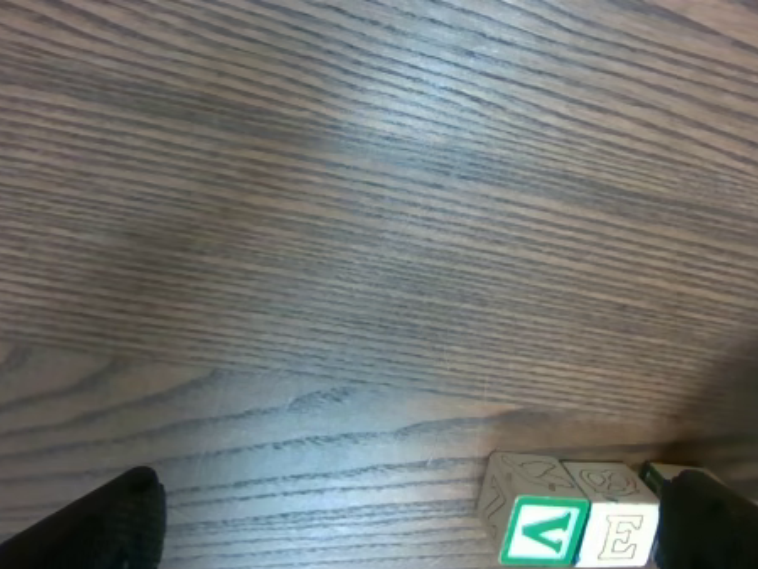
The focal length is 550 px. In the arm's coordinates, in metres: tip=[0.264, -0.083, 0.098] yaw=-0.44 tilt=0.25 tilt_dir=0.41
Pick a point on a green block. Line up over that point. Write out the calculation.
Green block: pixel (547, 520)
Where the gripper would land: (356, 319)
Error right in the image ≈ 0.067 m
Error up in the image ≈ -0.072 m
Image right, in the arm's axes = (cos(yaw), sin(yaw)) = (cos(-0.44), sin(-0.44)) = (0.905, -0.426)
Image up, in the arm's axes = (-sin(yaw), cos(yaw)) = (0.426, 0.905)
Move = error right * image right + error up * image up = 0.067 * (0.905, -0.426) + (-0.072) * (0.426, 0.905) = (0.030, -0.094) m
Target = tip + move = (0.264, -0.083) + (0.030, -0.094) = (0.294, -0.177) m
Length of the move = sqrt(0.030^2 + (-0.094)^2) = 0.099 m
Lined up to begin with (within 0.02 m)? 0.099 >= 0.02, so no
